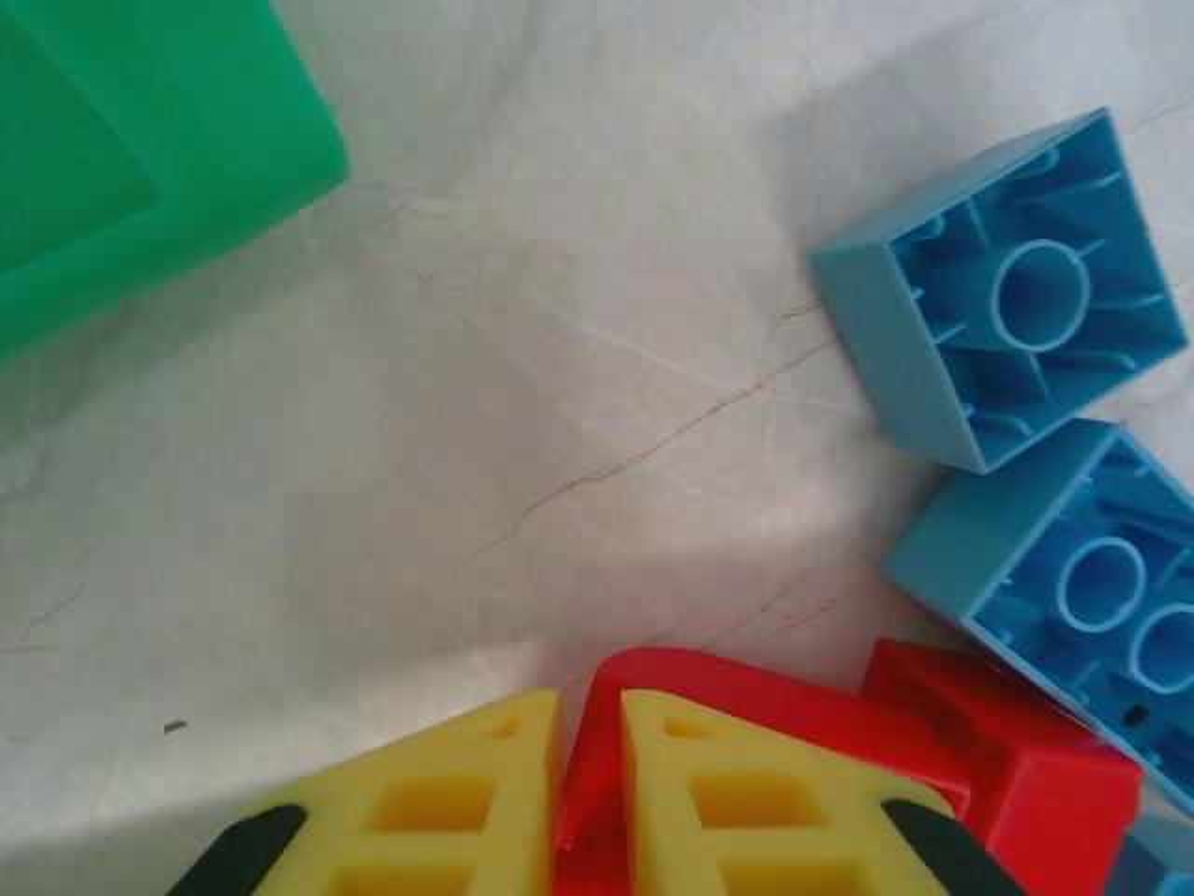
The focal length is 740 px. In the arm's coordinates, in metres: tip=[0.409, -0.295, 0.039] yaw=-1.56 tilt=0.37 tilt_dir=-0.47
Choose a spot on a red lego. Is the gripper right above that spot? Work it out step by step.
Red lego: pixel (784, 699)
Where the gripper would land: (590, 721)
Error right in the picture ≈ 0.027 m
Error up in the picture ≈ 0.000 m
Picture right, in the arm's axes = (cos(yaw), sin(yaw)) = (cos(-1.56), sin(-1.56)) = (0.011, -1.000)
Picture up, in the arm's axes = (-sin(yaw), cos(yaw)) = (1.000, 0.011)
Move = error right × picture right + error up × picture up = 0.027 × (0.011, -1.000) + 0.000 × (1.000, 0.011) = (0.000, -0.027) m
Goal = tip + move = (0.409, -0.295) + (0.000, -0.027) = (0.409, -0.322) m
Distance to move = √(0.000² + (-0.027)²) = 0.027 m
Lined up (within 0.02 m)? 0.027 ≥ 0.02, so no
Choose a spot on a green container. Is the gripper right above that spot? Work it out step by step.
Green container: pixel (131, 150)
Where the gripper would land: (590, 721)
Error right in the picture ≈ -0.040 m
Error up in the picture ≈ 0.062 m
Picture right, in the arm's axes = (cos(yaw), sin(yaw)) = (cos(-1.56), sin(-1.56)) = (0.011, -1.000)
Picture up, in the arm's axes = (-sin(yaw), cos(yaw)) = (1.000, 0.011)
Move = error right × picture right + error up × picture up = -0.040 × (0.011, -1.000) + 0.062 × (1.000, 0.011) = (0.062, 0.041) m
Goal = tip + move = (0.409, -0.295) + (0.062, 0.041) = (0.471, -0.254) m
Distance to move = √(0.062² + 0.041²) = 0.074 m
Lined up (within 0.02 m)? 0.074 ≥ 0.02, so no
